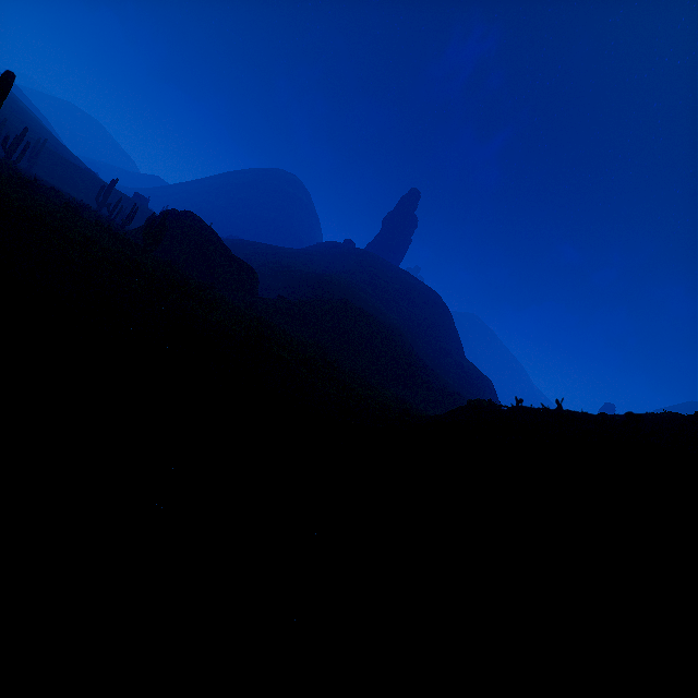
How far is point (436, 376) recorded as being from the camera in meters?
49.3

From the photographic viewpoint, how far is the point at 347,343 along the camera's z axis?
1390 inches

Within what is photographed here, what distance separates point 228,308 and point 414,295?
206 ft

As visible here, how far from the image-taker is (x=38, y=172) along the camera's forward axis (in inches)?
2064

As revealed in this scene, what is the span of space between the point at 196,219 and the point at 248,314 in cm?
1682

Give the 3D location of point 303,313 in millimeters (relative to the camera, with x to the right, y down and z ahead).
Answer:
(-4434, -3472, 34188)

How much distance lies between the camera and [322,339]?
31.5 meters

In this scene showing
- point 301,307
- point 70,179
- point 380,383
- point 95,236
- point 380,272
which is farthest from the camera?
point 380,272

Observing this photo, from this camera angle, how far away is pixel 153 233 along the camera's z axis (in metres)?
21.8

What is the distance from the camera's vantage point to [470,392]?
60625 mm

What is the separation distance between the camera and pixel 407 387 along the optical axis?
3694 cm

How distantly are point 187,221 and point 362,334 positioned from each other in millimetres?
20084

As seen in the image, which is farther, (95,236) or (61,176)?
(61,176)

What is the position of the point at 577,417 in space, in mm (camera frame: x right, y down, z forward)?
(4163, 1242, 6359)

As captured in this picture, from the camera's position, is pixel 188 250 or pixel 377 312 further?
pixel 377 312

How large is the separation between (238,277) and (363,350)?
45.6ft

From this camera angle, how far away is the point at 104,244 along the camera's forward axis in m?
14.8

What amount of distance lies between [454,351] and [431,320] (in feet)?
26.5

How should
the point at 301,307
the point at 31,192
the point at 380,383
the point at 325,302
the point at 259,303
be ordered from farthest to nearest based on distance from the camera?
the point at 325,302, the point at 301,307, the point at 259,303, the point at 380,383, the point at 31,192

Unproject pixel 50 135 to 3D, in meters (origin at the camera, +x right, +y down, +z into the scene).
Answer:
(-62.77, -44.87, 73.44)

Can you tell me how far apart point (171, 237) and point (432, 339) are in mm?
47969

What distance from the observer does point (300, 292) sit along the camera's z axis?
4603 centimetres

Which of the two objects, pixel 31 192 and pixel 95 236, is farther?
pixel 31 192
